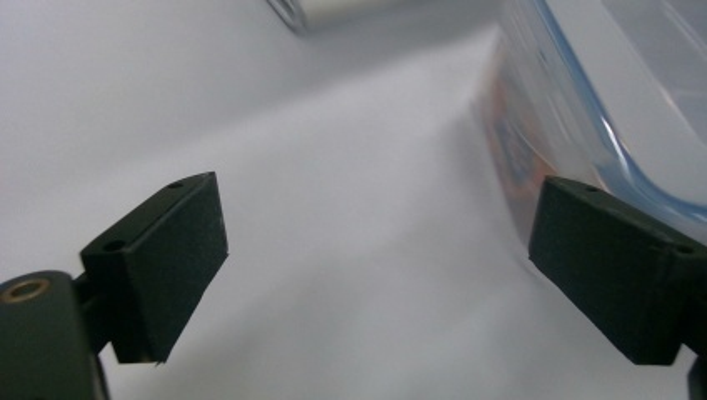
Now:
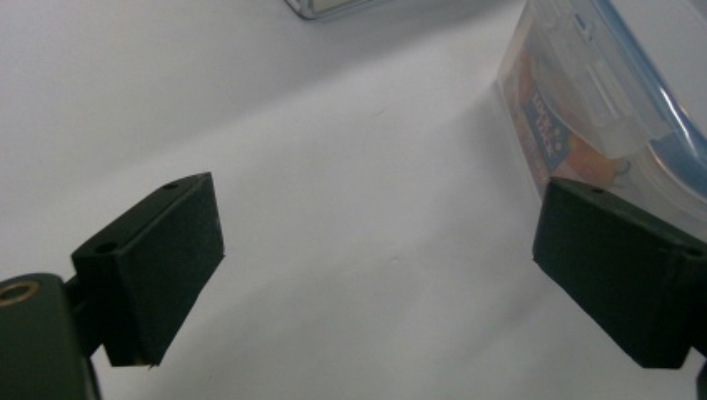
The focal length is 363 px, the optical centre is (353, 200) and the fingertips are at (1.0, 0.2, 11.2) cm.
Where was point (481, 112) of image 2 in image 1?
[456, 128]
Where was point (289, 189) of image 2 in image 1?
[282, 193]
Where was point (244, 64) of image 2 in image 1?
[238, 72]
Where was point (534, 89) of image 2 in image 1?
[504, 110]
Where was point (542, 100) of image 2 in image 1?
[511, 121]
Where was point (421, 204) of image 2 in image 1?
[402, 211]
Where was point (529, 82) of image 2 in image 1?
[500, 104]
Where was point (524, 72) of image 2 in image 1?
[497, 94]
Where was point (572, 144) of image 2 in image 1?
[535, 162]
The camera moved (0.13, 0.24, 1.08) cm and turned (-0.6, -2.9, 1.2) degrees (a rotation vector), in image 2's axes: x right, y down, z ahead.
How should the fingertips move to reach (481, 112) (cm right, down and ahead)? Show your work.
Same point in image 1: (456, 128)
Lens distortion: small
Corrected for the turn = (456, 128) rotated by (0.6, 2.9, -1.2) degrees = (475, 120)
Disparity in y = 120 − 112 = 8 px, too small to triangulate
Depth by eye ≈ 17.4 cm
Right of the camera = (x − centre x) × depth ÷ focal length = (481 − 353) × 17.4 ÷ 363 = 6.1 cm
Down from the camera = (y − centre y) × depth ÷ focal length = (112 − 200) × 17.4 ÷ 363 = -4.2 cm
From the fingertips = (right, down, depth) − fingertips = (6.1, -4.2, 17.4) − (1.0, 0.2, 11.2) = (5.1, -4.4, 6.2) cm
Would the fingertips close on that exact spot? no
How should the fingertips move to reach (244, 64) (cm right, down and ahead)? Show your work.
Same point in image 1: (238, 72)
Lens distortion: small, but there's too little parallax to triangulate reliably
Depth by eye ≈ 18.6 cm
Right of the camera = (x − centre x) × depth ÷ focal length = (244 − 353) × 18.6 ÷ 363 = -5.6 cm
Down from the camera = (y − centre y) × depth ÷ focal length = (64 − 200) × 18.6 ÷ 363 = -7.0 cm
From the fingertips = (right, down, depth) − fingertips = (-5.6, -7.0, 18.6) − (1.0, 0.2, 11.2) = (-6.6, -7.2, 7.4) cm
Would the fingertips close on that exact spot? no
